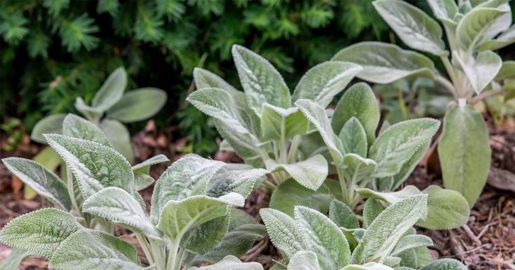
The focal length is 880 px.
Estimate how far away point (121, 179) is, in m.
0.911
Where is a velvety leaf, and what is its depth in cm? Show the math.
Pixel: (386, 61)
Edges: (334, 55), (433, 68)
Span in the image = sqrt((433 - 334)^2 + (68 - 55)^2) = 100 px
Physical span: about 12.9 cm
Distance from the camera = focal length * physical span / span in the image = 880 * 12.9 / 100 = 113.5 cm
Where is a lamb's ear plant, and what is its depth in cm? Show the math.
Pixel: (374, 156)
Edges: (296, 104), (468, 212)
Span in the image = sqrt((468 - 296)^2 + (212 - 104)^2) = 203 px
Physical span: about 23.2 cm
Distance from the camera = focal length * physical span / span in the image = 880 * 23.2 / 203 = 100.6 cm
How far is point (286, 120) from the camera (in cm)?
98.6
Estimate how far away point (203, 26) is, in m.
1.334
